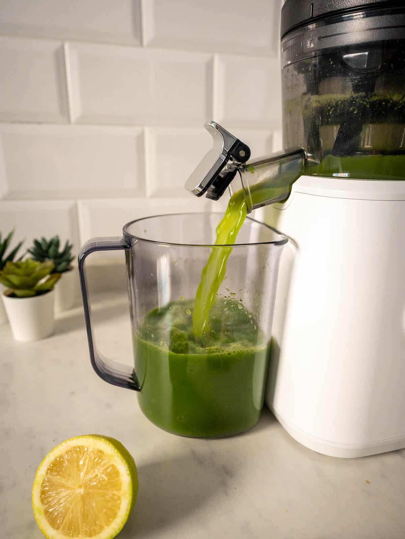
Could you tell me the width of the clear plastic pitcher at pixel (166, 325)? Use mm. about 126 millimetres
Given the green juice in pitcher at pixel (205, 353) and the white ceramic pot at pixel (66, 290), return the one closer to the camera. the green juice in pitcher
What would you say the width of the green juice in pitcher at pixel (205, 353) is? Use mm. about 89 millimetres
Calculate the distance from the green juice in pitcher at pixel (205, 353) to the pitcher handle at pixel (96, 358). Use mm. about 84 millimetres
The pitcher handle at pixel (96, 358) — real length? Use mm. about 105 millimetres
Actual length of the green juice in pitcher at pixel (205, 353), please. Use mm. about 165 millimetres
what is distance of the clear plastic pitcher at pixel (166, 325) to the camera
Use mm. about 358 millimetres
